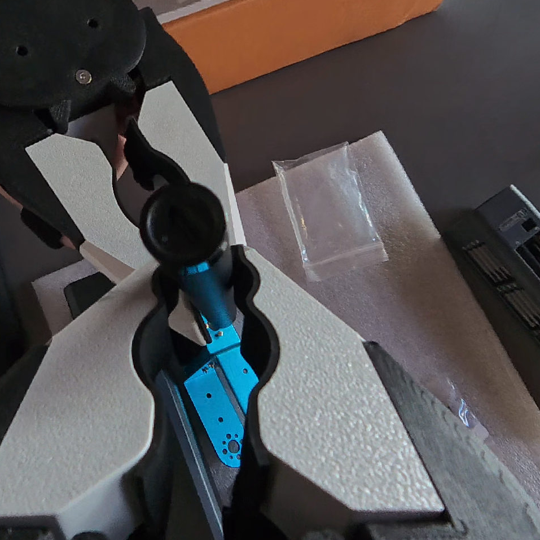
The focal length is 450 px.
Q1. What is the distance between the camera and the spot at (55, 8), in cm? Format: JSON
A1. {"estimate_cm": 17.0}

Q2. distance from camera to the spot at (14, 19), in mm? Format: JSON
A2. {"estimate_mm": 162}

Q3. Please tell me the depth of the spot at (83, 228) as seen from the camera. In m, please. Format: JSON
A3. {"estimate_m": 0.164}

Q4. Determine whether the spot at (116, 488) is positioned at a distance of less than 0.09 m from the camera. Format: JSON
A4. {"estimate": true}

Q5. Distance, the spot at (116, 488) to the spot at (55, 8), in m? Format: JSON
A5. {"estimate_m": 0.180}

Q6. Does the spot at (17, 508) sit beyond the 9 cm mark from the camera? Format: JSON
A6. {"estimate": false}

